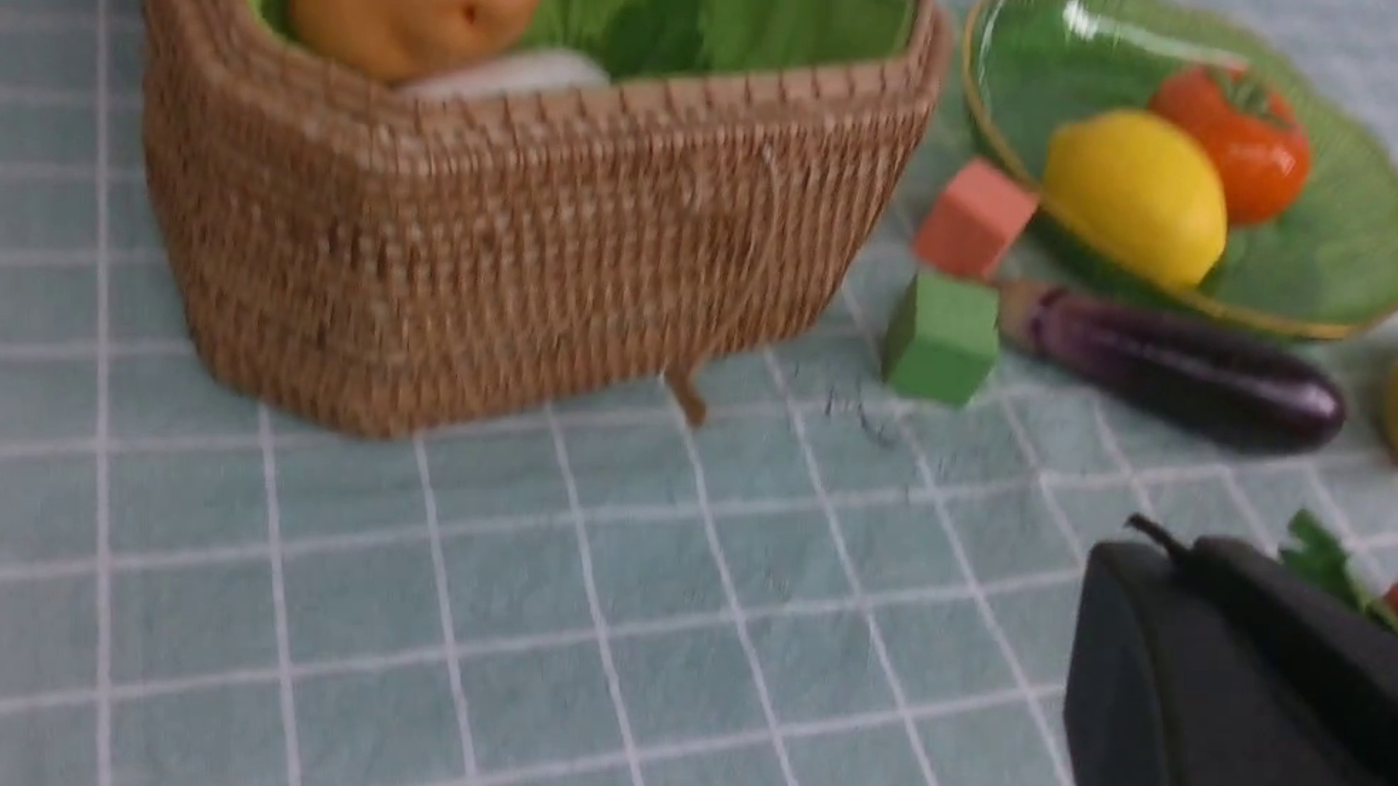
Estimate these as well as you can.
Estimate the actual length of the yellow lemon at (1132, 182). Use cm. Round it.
about 9 centimetres
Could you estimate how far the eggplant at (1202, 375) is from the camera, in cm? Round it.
about 52 centimetres
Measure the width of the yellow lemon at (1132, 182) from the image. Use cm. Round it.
about 6 centimetres
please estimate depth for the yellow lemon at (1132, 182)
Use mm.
about 558 millimetres
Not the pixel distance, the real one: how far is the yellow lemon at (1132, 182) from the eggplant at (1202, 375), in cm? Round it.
about 9 centimetres
